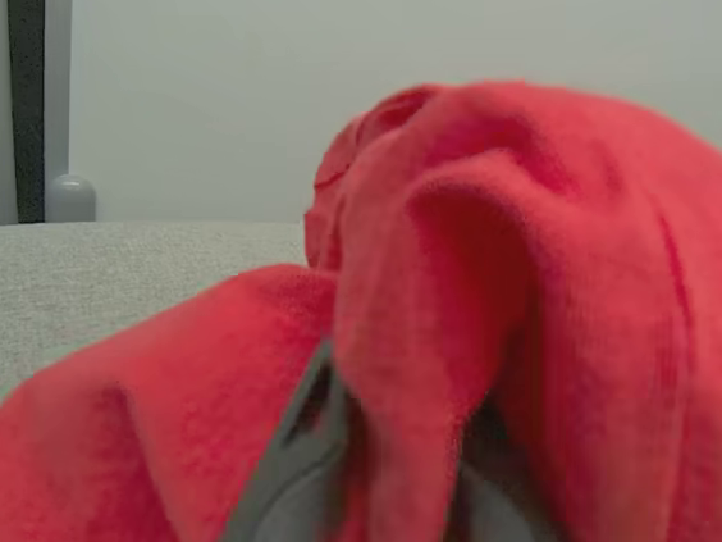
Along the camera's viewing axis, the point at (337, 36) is 586 mm out.
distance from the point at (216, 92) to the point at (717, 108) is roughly 710 mm
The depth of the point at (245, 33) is 552 mm.
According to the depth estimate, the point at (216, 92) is 573 mm from the camera.
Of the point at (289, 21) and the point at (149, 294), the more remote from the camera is the point at (289, 21).
